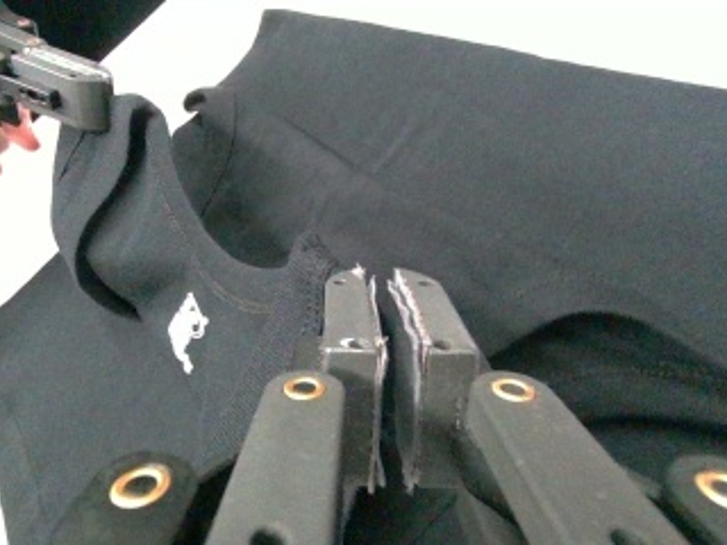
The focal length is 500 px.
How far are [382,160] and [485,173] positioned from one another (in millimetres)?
51

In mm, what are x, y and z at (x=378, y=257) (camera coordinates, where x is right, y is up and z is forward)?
(6, 6, 201)

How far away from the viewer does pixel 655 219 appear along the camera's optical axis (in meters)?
0.167

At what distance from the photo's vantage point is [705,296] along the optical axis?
0.489 feet

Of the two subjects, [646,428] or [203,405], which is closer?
[646,428]

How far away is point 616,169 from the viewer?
18.2 centimetres

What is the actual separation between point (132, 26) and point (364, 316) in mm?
559

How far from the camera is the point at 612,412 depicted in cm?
12.6

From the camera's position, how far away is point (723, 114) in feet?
0.576

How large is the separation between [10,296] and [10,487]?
0.143 metres

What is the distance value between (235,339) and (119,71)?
38.8 cm

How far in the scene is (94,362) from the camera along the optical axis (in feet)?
0.787

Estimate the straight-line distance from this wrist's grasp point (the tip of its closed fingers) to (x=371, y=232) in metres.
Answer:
0.099

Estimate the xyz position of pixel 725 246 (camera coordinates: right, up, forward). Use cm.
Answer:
(10.7, 0.8, 15.4)

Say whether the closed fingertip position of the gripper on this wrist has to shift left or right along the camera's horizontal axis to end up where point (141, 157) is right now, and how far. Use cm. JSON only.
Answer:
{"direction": "left", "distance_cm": 9.6}

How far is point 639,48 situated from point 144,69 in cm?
38.1

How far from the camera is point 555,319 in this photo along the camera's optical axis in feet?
0.475

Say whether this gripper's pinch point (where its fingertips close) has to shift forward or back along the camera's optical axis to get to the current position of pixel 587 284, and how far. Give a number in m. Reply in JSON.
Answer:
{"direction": "forward", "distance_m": 0.042}

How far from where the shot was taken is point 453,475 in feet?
0.267

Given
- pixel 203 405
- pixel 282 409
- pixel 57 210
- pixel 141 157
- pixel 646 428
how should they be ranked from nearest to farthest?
pixel 282 409, pixel 646 428, pixel 203 405, pixel 141 157, pixel 57 210

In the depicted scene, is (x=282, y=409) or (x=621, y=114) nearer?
(x=282, y=409)

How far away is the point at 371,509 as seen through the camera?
0.137m

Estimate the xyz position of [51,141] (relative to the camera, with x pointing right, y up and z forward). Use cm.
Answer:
(-27.6, 11.5, 41.5)

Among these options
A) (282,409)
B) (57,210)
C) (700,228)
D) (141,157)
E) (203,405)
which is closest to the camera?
(282,409)

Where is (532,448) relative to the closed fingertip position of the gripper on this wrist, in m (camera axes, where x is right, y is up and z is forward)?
(0.019, -0.014, -0.054)

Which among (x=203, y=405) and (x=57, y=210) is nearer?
(x=203, y=405)

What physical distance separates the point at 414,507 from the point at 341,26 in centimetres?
27.9
